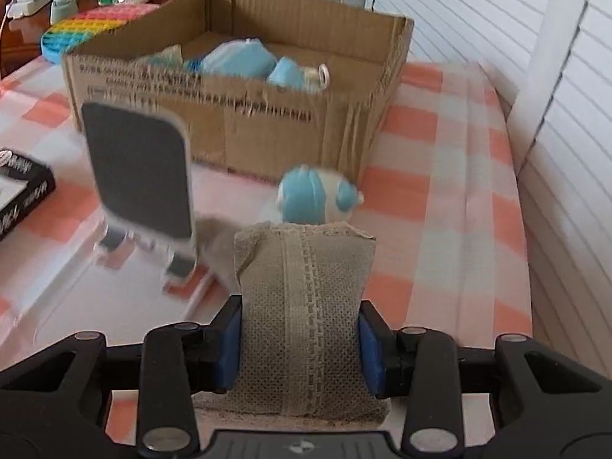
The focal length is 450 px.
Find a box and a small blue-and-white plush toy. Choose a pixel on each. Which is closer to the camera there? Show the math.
Box: pixel (257, 128), depth: about 30.5 cm
Small blue-and-white plush toy: pixel (315, 197), depth: about 27.3 cm
Compare the depths: 27.3 < 30.5
Closer to the camera: small blue-and-white plush toy
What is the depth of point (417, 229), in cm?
30.7
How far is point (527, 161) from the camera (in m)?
0.427
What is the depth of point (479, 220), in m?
0.320
